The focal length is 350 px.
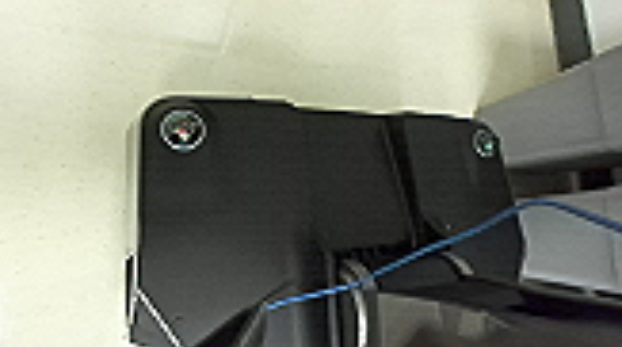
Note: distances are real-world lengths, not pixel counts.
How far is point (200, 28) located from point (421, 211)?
61.8 cm

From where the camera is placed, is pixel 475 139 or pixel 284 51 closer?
pixel 475 139

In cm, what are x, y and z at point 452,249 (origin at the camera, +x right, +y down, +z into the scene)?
(23.0, 12.5, 56.4)

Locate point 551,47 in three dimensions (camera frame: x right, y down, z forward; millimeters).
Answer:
(916, -481, 1311)

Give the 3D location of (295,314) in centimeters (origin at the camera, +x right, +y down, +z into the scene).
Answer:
(-1.9, 17.5, 43.0)

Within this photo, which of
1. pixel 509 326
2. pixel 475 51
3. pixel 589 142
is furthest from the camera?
pixel 475 51

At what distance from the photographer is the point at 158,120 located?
44.1 centimetres

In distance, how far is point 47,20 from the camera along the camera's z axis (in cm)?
67.0

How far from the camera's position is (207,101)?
0.474m

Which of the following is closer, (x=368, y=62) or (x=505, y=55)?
(x=368, y=62)

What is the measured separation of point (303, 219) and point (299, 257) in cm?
5.1

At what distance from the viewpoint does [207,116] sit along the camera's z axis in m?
0.468

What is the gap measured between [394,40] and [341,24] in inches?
6.83

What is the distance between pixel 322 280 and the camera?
1.412 feet

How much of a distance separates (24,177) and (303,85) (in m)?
0.595

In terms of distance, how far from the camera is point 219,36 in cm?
79.5

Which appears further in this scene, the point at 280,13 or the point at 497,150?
the point at 280,13

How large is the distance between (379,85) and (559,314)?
76.1cm

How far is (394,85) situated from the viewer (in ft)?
3.215

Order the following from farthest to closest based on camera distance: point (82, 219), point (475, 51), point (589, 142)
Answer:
point (475, 51) → point (589, 142) → point (82, 219)

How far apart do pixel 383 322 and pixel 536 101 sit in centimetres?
81.3

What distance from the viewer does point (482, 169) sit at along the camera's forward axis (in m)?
0.646

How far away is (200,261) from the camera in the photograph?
42.7 centimetres
